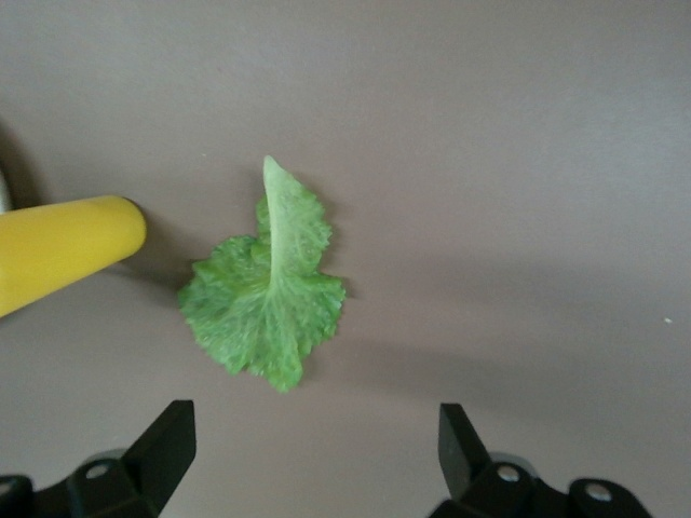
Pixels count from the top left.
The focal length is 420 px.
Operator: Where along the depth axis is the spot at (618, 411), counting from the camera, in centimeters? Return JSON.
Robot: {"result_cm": 33.2}
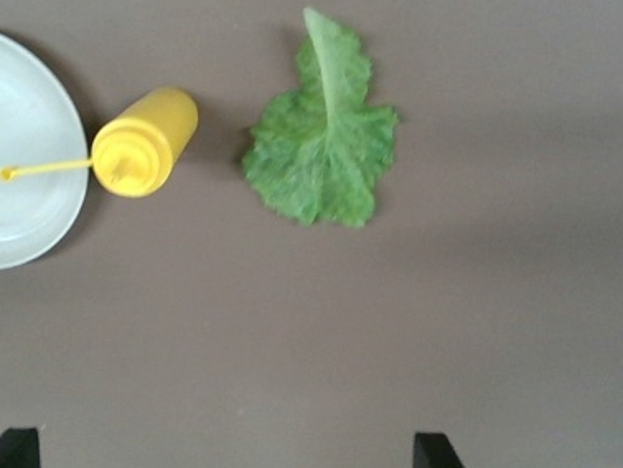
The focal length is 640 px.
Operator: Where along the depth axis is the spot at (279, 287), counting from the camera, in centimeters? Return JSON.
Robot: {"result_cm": 55.3}
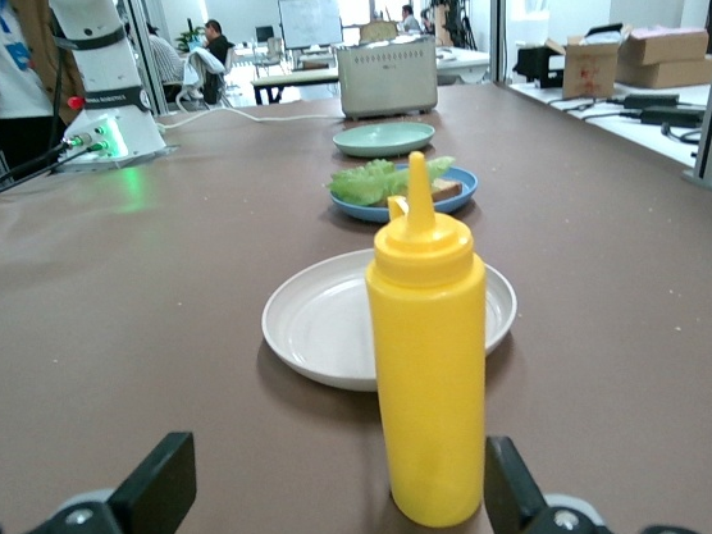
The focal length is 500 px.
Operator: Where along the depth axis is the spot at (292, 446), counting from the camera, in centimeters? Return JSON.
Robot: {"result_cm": 29.9}
